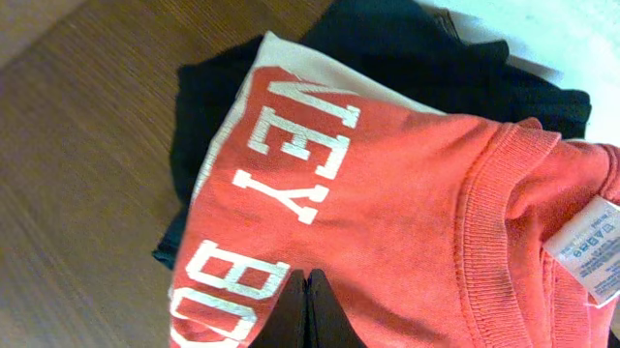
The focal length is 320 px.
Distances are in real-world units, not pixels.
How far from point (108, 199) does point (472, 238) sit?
0.289 metres

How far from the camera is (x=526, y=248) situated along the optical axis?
0.653 feet

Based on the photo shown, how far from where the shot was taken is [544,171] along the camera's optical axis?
20.4cm

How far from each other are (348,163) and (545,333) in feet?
0.533

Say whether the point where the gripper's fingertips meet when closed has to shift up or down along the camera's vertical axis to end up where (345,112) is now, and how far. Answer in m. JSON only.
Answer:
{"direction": "up", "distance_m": 0.071}

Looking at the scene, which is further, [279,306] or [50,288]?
[50,288]

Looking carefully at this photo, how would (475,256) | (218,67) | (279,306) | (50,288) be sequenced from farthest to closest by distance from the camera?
(50,288)
(218,67)
(475,256)
(279,306)

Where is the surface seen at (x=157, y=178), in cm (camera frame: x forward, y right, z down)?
(27.8, -13.7, 0.3)

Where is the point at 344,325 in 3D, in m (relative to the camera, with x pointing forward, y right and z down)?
(0.062, 0.007, 0.030)

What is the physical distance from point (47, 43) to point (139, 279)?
0.771 feet

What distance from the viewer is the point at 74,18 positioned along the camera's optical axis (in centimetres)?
29.6

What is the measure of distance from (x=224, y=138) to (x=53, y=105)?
0.214 metres

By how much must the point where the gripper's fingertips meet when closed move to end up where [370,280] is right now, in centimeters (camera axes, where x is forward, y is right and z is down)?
(9.5, 3.7, 3.1)

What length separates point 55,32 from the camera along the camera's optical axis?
0.959ft

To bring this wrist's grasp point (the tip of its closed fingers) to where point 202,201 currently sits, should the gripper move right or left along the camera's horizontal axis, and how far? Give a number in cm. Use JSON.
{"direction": "left", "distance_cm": 5.9}

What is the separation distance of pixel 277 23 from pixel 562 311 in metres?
0.326

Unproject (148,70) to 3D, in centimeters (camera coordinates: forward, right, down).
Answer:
(29.3, -15.3, -9.9)

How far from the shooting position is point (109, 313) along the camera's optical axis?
25.8 centimetres

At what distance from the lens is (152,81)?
0.957 ft

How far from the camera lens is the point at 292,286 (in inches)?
3.16

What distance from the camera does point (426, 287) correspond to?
192 millimetres

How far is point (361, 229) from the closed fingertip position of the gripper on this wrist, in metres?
0.102

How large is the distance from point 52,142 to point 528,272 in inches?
15.19

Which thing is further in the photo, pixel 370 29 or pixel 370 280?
pixel 370 29

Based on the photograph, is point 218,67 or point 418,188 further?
point 218,67

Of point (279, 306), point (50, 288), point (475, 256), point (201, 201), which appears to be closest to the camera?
point (279, 306)

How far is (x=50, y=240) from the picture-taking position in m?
0.263
